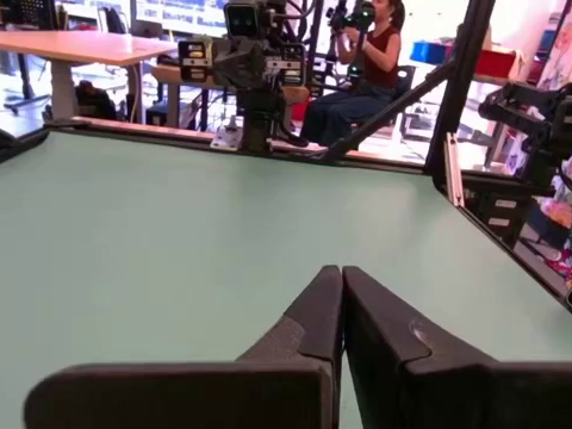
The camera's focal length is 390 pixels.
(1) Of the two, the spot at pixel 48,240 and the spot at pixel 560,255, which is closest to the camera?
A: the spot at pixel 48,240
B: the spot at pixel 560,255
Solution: A
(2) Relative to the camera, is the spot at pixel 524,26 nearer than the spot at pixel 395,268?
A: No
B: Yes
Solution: A
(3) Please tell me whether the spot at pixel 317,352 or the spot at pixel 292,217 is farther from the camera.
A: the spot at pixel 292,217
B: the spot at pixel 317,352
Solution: A
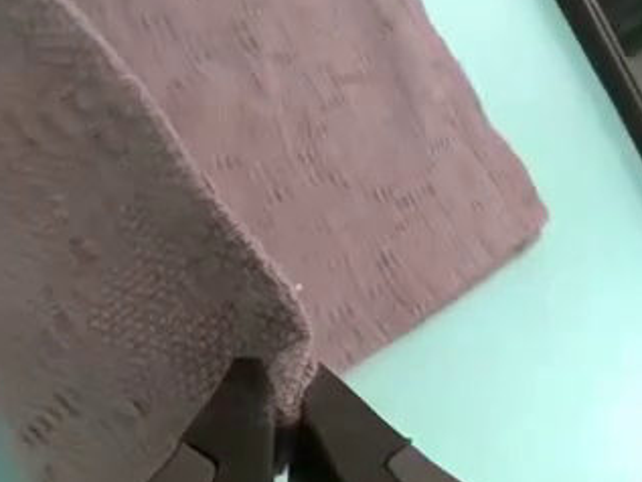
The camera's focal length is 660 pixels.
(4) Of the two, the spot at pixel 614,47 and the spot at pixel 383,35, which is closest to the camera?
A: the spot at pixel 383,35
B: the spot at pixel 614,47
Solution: A
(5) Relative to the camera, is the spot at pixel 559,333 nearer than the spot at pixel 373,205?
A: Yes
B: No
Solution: B
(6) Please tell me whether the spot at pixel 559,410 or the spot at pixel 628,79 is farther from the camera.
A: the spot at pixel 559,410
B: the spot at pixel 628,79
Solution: B
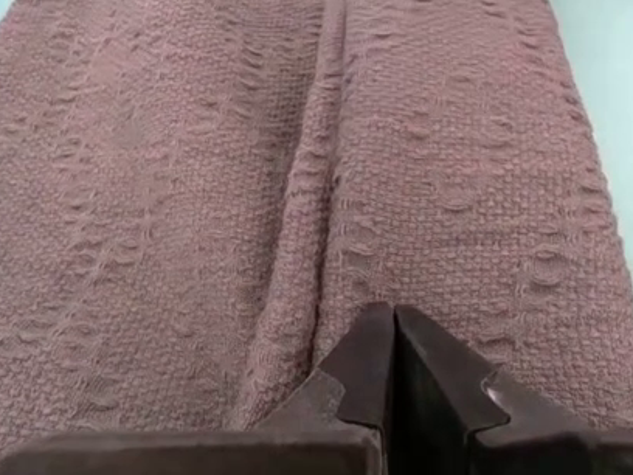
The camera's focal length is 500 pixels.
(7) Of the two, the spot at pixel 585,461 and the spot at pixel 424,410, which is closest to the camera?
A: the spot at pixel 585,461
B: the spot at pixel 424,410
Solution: A
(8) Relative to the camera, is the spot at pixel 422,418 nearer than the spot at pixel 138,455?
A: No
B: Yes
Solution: A
